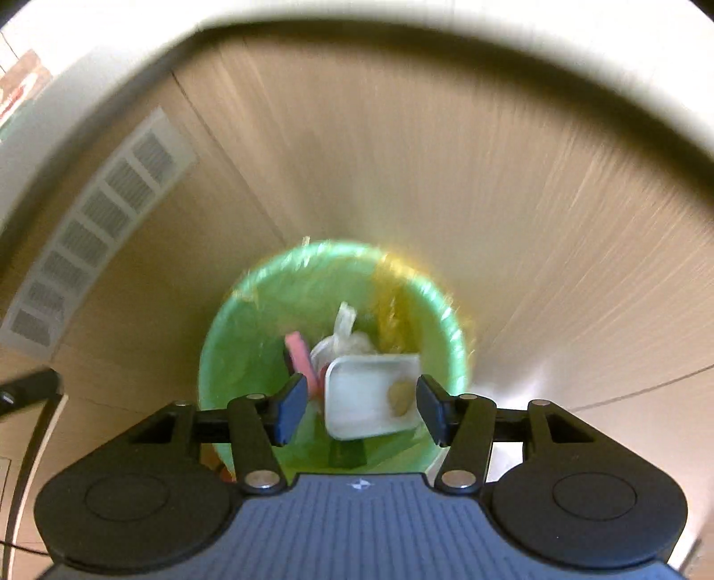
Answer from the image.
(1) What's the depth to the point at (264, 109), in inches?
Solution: 10.7 in
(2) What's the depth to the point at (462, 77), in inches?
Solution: 5.4 in
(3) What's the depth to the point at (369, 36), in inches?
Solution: 5.7 in
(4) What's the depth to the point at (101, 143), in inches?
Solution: 7.4 in
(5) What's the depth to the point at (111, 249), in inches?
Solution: 10.2 in
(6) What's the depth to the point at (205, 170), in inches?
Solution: 11.9 in
